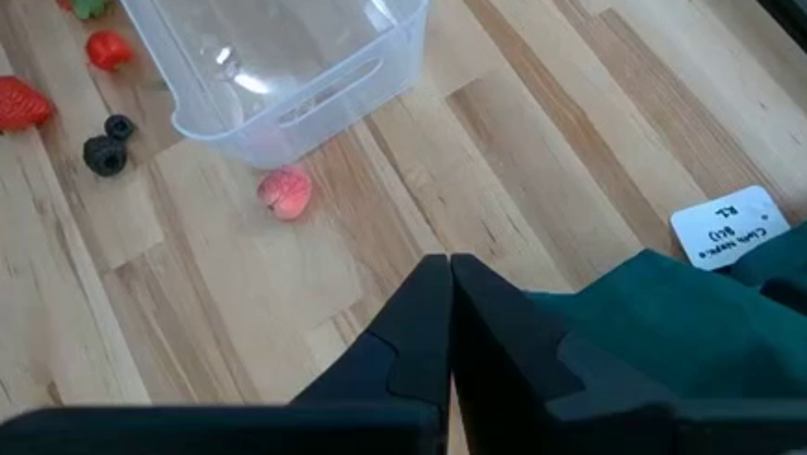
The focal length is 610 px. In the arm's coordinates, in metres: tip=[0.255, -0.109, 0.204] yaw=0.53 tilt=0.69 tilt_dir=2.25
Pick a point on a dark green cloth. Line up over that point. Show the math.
Dark green cloth: at (796, 312)
Going straight down, the gripper lands at: (464, 344)
Gap right in the picture ≈ 0.147 m
Gap up in the picture ≈ 0.010 m
Picture right, in the arm's axes = (cos(yaw), sin(yaw)) = (cos(0.53), sin(0.53)) = (0.863, 0.506)
Picture up, in the arm's axes = (-sin(yaw), cos(yaw)) = (-0.506, 0.863)
Move = gap right · picture right + gap up · picture up = 0.147 · (0.863, 0.506) + 0.010 · (-0.506, 0.863) = (0.122, 0.083) m
Goal = tip + move = (0.255, -0.109) + (0.122, 0.083) = (0.377, -0.026) m
Length of the move = √(0.122² + 0.083²) = 0.148 m
Lined up before moving (within 0.02 m)? 0.148 ≥ 0.02, so no
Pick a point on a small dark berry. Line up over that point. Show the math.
Small dark berry: at (106, 158)
Going straight down, the gripper lands at: (464, 344)
Gap right in the picture ≈ -0.209 m
Gap up in the picture ≈ 0.106 m
Picture right, in the arm's axes = (cos(yaw), sin(yaw)) = (cos(0.53), sin(0.53)) = (0.863, 0.506)
Picture up, in the arm's axes = (-sin(yaw), cos(yaw)) = (-0.506, 0.863)
Move = gap right · picture right + gap up · picture up = -0.209 · (0.863, 0.506) + 0.106 · (-0.506, 0.863) = (-0.234, -0.014) m
Goal = tip + move = (0.255, -0.109) + (-0.234, -0.014) = (0.021, -0.123) m
Length of the move = √((-0.234)² + (-0.014)²) = 0.234 m
Lined up before moving (within 0.02 m)? 0.234 ≥ 0.02, so no
